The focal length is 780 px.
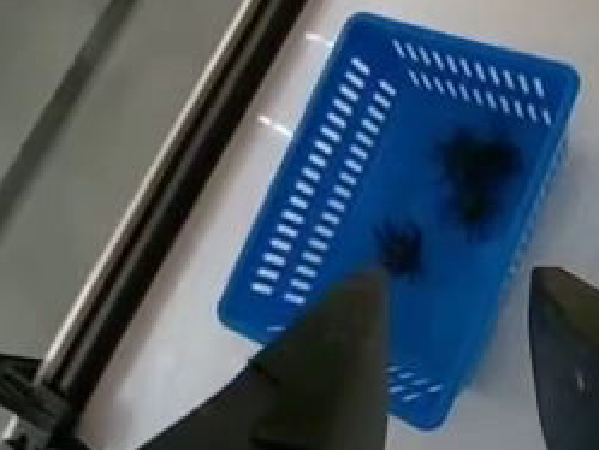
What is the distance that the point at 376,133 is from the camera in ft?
1.27

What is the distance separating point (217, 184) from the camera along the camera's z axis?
17.33 inches

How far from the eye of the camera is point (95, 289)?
1.462 feet

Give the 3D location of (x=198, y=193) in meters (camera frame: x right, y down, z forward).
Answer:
(-0.055, -0.018, 0.443)

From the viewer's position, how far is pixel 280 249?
0.37 meters

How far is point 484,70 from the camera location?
32.9 cm

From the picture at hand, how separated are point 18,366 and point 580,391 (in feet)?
1.41

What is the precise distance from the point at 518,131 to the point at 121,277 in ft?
0.74

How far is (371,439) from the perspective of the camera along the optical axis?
3.31 inches

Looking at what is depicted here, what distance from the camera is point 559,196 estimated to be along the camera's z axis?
1.132ft

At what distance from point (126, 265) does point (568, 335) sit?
376 millimetres

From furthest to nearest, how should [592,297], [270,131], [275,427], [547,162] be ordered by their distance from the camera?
[270,131] > [547,162] > [592,297] > [275,427]

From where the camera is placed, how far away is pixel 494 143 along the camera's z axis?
0.36m

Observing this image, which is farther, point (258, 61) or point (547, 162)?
point (258, 61)

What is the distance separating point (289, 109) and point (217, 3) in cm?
130.7

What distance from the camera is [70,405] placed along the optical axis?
0.44 metres

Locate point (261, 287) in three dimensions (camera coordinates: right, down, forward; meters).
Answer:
(-0.016, 0.028, 0.364)

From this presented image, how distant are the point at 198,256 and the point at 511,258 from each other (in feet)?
0.64

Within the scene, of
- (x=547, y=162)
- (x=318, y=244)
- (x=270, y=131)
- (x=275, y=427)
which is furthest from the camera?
(x=270, y=131)

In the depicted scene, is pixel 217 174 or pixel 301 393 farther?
pixel 217 174

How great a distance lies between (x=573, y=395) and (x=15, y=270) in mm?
1784

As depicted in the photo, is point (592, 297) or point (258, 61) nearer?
point (592, 297)

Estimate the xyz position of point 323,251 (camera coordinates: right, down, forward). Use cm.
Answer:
(1.3, 1.3, 38.8)
